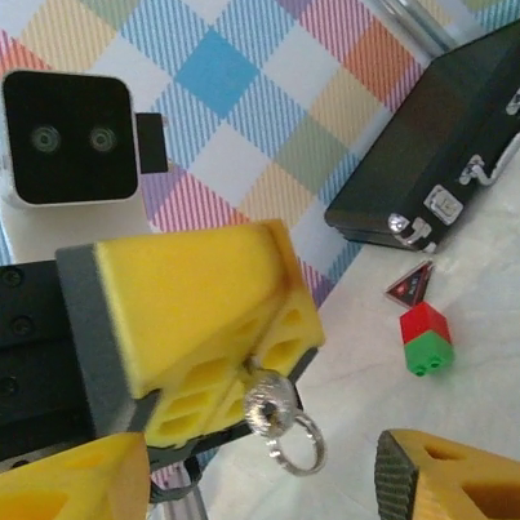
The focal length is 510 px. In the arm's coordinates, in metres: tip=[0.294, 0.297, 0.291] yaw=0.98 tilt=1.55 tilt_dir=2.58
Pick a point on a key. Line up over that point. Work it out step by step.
Key: at (272, 403)
Going straight down, the gripper lands: right of the picture
Gap right in the picture ≈ 0.002 m
Gap up in the picture ≈ 0.013 m
Picture right, in the arm's axes = (cos(yaw), sin(yaw)) = (cos(0.98), sin(0.98)) = (0.557, 0.830)
Picture up, in the arm's axes = (-sin(yaw), cos(yaw)) = (-0.830, 0.557)
Move = gap right × picture right + gap up × picture up = 0.002 × (0.557, 0.830) + 0.013 × (-0.830, 0.557) = (-0.010, 0.009) m
Target = tip + move = (0.294, 0.297) + (-0.010, 0.009) = (0.284, 0.306) m
Distance to move = √((-0.010)² + 0.009²) = 0.013 m
Already lined up (within 0.02 m)? 0.013 < 0.02, so yes
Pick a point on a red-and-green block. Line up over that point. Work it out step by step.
Red-and-green block: at (425, 338)
Going straight down, the gripper lands: right of the picture
Gap right in the picture ≈ -0.047 m
Gap up in the picture ≈ 0.301 m
Picture right, in the arm's axes = (cos(yaw), sin(yaw)) = (cos(0.98), sin(0.98)) = (0.557, 0.830)
Picture up, in the arm's axes = (-sin(yaw), cos(yaw)) = (-0.830, 0.557)
Move = gap right × picture right + gap up × picture up = -0.047 × (0.557, 0.830) + 0.301 × (-0.830, 0.557) = (-0.276, 0.129) m
Target = tip + move = (0.294, 0.297) + (-0.276, 0.129) = (0.018, 0.426) m
Distance to move = √((-0.276)² + 0.129²) = 0.305 m
Already lined up (within 0.02 m)? 0.305 ≥ 0.02, so no
